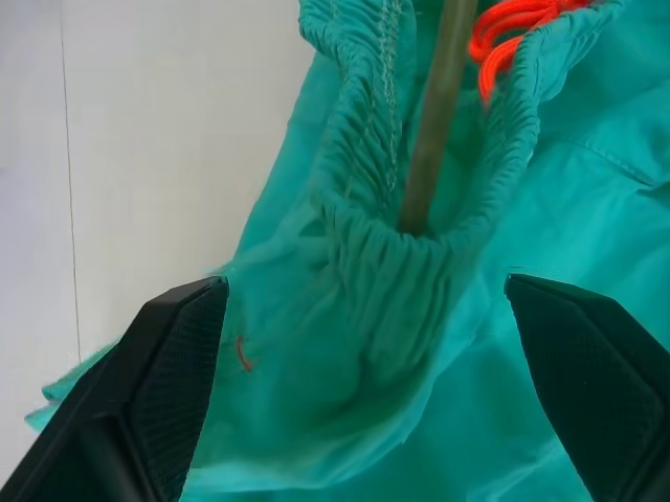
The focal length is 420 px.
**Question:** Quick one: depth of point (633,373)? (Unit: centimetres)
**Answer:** Approx. 6.2 centimetres.

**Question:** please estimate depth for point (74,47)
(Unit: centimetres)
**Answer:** Approx. 31.8 centimetres.

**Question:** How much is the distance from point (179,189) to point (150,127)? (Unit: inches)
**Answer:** Approx. 2.3 inches.

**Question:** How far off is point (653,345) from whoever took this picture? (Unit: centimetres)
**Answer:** Approx. 6.6 centimetres.

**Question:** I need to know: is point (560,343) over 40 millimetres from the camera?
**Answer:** Yep.

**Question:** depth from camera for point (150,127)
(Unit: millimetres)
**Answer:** Approx. 247 millimetres.

